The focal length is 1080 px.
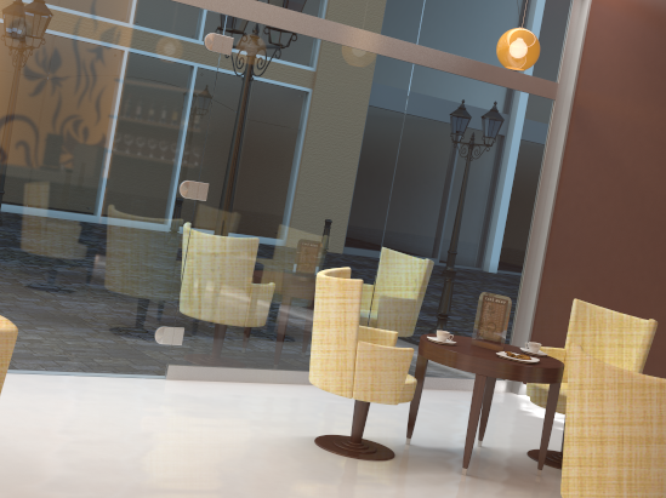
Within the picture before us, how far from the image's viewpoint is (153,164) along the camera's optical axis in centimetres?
702

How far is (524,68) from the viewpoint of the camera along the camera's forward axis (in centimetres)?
738

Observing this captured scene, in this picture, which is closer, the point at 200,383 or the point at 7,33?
the point at 7,33

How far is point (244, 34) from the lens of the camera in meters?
7.25

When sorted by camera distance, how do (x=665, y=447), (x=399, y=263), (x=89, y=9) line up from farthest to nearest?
(x=399, y=263), (x=89, y=9), (x=665, y=447)

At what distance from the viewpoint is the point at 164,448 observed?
18.5 feet

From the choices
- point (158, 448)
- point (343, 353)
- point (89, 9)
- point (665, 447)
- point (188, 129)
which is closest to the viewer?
point (665, 447)

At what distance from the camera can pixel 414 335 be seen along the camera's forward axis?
28.0ft

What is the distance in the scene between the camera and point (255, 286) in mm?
7613

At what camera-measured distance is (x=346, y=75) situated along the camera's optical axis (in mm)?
7773

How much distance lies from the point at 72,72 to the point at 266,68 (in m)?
1.40

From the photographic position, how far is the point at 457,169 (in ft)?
27.9

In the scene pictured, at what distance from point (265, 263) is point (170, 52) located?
164cm

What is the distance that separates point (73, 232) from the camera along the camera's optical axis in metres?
6.78

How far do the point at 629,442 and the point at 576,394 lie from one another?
0.31 m

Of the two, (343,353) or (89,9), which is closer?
(343,353)

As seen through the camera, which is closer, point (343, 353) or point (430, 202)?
point (343, 353)

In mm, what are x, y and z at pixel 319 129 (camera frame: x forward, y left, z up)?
(7713, 97, 865)

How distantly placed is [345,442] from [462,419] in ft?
5.39

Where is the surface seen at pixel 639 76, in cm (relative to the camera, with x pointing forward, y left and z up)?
(847, -242, 136)

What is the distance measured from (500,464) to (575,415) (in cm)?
211

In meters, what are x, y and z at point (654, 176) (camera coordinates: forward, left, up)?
(8.26, -2.46, 0.56)

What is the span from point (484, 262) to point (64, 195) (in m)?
3.63
